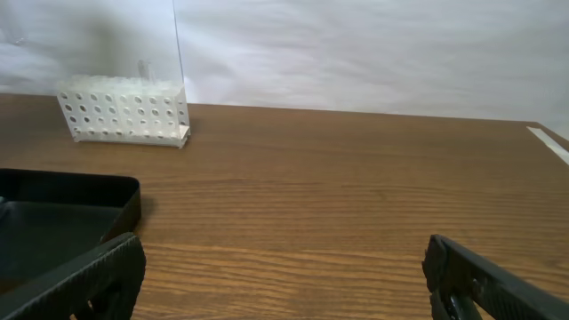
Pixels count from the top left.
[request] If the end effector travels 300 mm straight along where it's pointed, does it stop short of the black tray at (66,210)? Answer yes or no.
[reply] No
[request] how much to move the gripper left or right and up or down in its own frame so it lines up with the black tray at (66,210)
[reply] It's 260 mm to the left and 137 mm down in the gripper's frame.
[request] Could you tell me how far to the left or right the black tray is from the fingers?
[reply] Just about 260 mm to the left.
